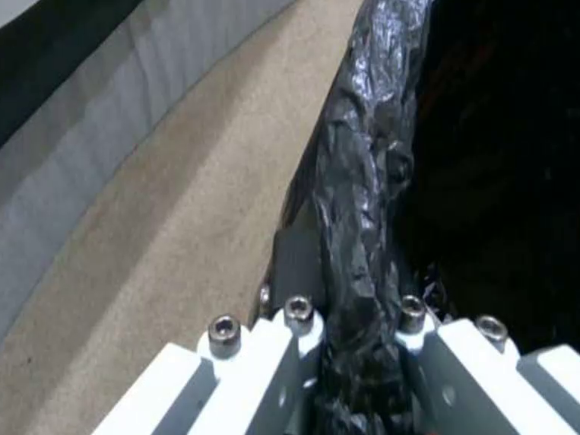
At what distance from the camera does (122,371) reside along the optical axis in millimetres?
441

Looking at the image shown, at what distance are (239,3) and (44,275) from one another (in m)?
0.44

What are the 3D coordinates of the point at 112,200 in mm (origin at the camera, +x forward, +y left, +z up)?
(543, 256, 19)

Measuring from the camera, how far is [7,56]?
296 millimetres

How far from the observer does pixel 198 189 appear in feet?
1.83

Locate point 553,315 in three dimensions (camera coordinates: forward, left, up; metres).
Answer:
(0.222, -0.162, -0.045)

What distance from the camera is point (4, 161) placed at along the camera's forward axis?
1.282ft

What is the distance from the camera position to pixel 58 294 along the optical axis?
18.87 inches

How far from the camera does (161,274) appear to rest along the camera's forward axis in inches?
19.56

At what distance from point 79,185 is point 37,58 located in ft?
0.66

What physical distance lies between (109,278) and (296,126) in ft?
1.08

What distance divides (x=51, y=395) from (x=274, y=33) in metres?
0.57

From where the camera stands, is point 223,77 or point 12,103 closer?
point 12,103

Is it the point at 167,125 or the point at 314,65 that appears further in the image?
the point at 314,65

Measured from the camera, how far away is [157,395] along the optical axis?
0.07 meters

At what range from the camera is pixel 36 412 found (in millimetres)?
418

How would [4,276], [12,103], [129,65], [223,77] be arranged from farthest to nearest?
[223,77] > [129,65] > [4,276] > [12,103]

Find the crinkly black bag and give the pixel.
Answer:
[366, 176]
